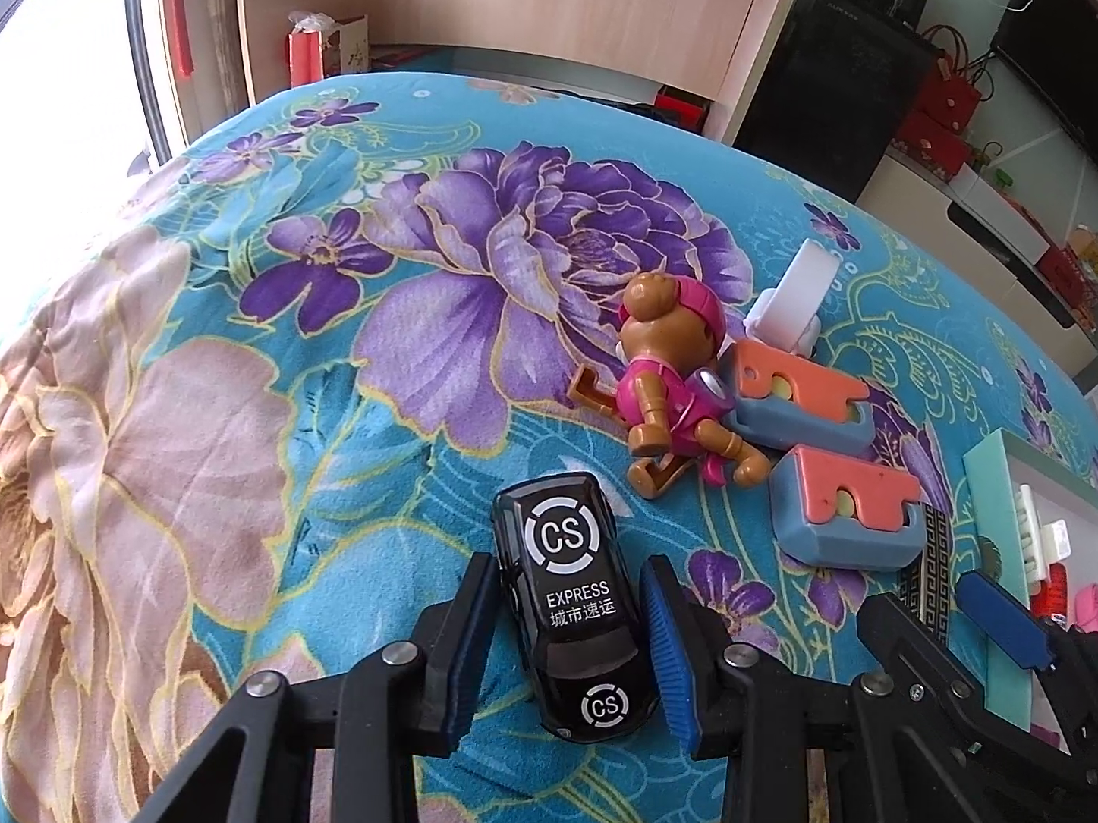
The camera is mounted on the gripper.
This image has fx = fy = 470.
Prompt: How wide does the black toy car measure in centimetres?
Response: 2.8 cm

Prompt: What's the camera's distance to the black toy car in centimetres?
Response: 9.8 cm

